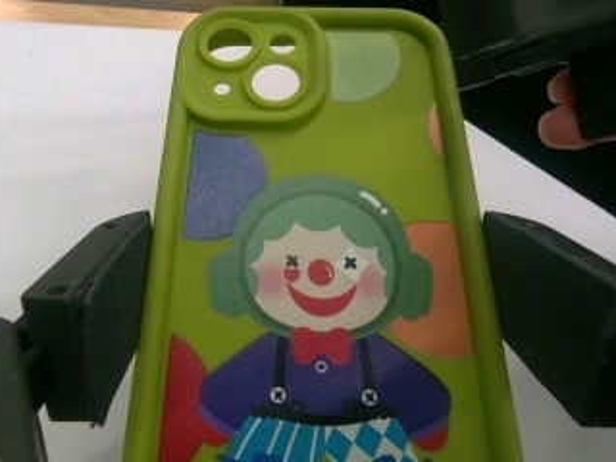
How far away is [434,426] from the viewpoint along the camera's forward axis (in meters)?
0.074

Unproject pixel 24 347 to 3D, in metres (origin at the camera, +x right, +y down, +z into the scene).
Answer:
(-0.043, 0.018, 0.059)

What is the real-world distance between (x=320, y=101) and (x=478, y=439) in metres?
0.075

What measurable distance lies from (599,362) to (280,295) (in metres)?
0.052

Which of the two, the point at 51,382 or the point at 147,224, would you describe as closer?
the point at 51,382

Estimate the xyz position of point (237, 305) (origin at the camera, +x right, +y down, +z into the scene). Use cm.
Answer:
(-1.4, 1.4, 7.9)

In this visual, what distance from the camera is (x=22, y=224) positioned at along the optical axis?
0.167 metres

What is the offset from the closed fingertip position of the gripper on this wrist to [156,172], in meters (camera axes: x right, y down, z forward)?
(-0.083, -0.034, 0.111)

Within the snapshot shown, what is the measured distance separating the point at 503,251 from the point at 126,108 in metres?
0.244

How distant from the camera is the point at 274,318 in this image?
0.078 meters

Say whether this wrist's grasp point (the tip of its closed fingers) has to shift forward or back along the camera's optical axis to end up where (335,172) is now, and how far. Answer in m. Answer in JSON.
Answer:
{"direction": "back", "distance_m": 0.020}

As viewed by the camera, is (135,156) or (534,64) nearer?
(534,64)

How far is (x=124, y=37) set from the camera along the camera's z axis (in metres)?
0.329

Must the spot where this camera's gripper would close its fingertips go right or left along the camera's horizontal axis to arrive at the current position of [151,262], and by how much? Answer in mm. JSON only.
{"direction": "left", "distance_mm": 31}

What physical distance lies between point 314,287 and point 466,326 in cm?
2.9

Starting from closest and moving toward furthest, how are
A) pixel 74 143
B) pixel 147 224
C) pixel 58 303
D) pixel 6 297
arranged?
pixel 58 303, pixel 147 224, pixel 6 297, pixel 74 143

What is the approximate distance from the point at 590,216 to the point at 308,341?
38.2 centimetres

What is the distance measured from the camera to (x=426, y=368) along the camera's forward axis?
78 mm

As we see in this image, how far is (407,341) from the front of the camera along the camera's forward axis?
0.260 ft

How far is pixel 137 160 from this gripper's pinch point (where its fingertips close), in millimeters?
152

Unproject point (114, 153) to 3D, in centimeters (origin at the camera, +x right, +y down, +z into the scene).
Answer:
(-10.7, -4.3, 22.2)

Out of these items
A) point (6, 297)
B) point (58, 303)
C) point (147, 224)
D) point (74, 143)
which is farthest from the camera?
point (74, 143)

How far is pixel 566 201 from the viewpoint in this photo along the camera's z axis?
382 mm

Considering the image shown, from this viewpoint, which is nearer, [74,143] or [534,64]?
[534,64]

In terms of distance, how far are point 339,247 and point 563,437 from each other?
0.558 feet

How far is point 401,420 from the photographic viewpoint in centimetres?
7.4

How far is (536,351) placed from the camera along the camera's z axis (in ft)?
0.255
